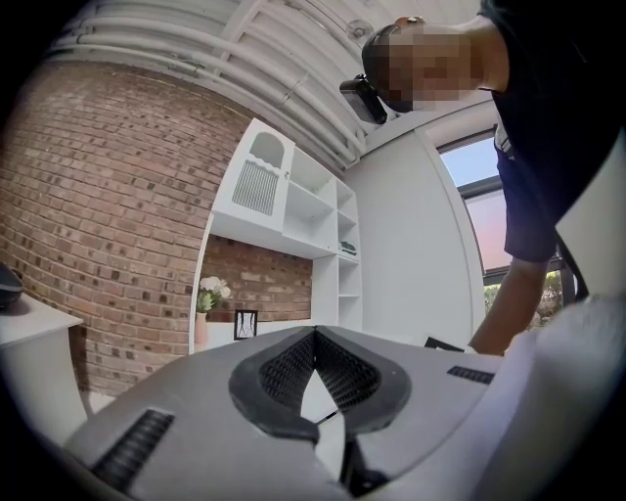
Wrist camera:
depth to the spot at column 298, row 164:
104.4cm
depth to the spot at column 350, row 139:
138.4cm
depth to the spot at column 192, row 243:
65.6cm
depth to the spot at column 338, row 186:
125.5cm
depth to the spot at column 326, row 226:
107.4cm
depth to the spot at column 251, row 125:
65.6cm
